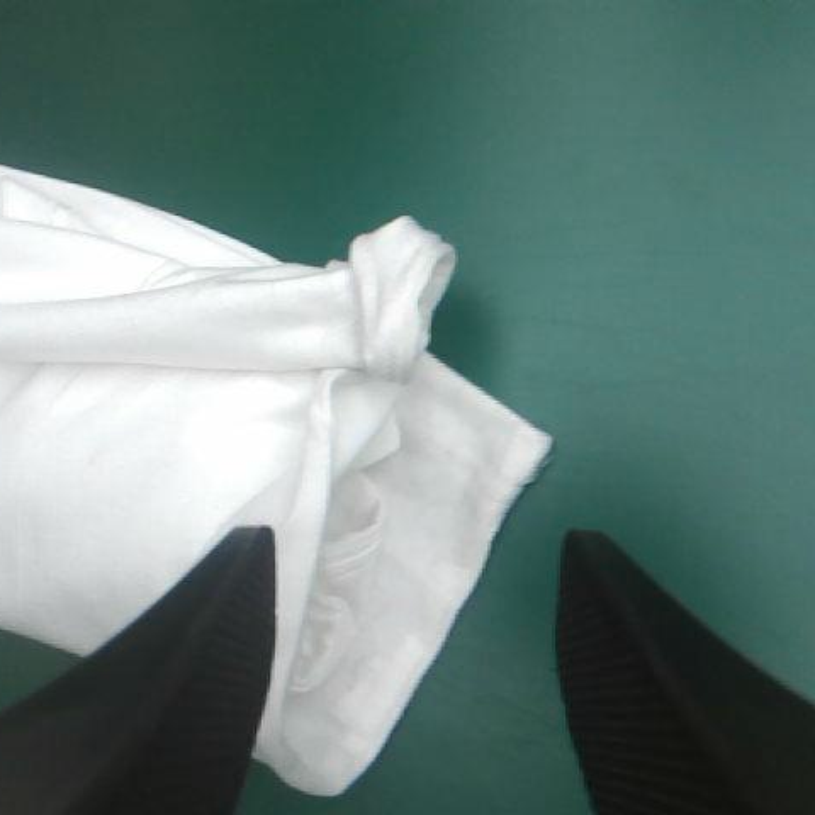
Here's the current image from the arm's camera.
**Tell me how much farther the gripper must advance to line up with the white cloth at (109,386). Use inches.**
6.0 in

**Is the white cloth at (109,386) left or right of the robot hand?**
left

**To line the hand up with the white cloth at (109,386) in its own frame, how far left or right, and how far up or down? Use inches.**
3.9 in to the left; 1.2 in down

